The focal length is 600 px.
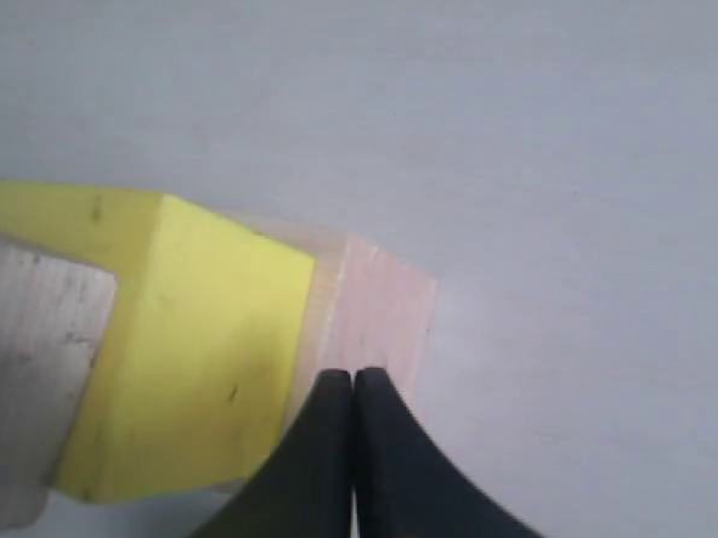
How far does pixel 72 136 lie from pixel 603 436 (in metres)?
0.310

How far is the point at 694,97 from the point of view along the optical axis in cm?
20.7

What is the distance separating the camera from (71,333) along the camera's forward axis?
10.7 centimetres

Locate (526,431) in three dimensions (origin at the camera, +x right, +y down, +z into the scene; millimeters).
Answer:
(58, 56, 211)

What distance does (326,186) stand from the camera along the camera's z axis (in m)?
0.263

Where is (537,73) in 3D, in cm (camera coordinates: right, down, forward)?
(6.9, -7.6, 23.2)

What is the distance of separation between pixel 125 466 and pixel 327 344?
0.061 meters

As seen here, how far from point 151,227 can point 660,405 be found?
0.166 metres

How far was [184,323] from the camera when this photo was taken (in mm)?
123

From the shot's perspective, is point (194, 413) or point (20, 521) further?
point (194, 413)

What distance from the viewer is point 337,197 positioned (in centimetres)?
26.0

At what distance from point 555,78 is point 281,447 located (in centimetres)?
19.2

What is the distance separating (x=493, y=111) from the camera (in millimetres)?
237

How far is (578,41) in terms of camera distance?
0.227 metres

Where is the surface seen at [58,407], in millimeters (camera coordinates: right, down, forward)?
(-54, 25, 108)

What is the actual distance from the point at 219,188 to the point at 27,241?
167mm

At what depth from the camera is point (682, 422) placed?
0.193 meters

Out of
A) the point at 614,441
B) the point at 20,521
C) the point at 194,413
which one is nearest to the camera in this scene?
the point at 20,521

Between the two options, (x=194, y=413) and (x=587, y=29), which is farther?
(x=587, y=29)

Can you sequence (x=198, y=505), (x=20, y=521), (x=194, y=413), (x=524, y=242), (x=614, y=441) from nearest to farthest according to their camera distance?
(x=20, y=521)
(x=194, y=413)
(x=614, y=441)
(x=524, y=242)
(x=198, y=505)

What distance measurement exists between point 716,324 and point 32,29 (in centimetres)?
40.6

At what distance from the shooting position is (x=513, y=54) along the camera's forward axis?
23.7 cm
